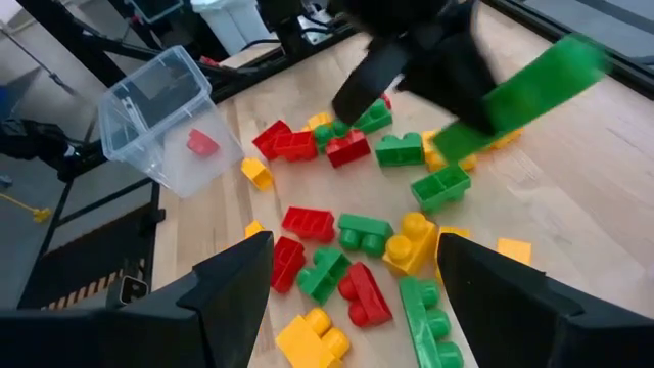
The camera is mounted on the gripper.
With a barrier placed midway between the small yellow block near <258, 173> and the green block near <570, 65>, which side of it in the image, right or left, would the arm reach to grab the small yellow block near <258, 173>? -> Left
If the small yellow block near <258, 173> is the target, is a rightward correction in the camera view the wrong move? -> Yes
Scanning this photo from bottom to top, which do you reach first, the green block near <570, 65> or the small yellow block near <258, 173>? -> The small yellow block
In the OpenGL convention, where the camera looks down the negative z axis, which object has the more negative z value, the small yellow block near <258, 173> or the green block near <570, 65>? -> The small yellow block
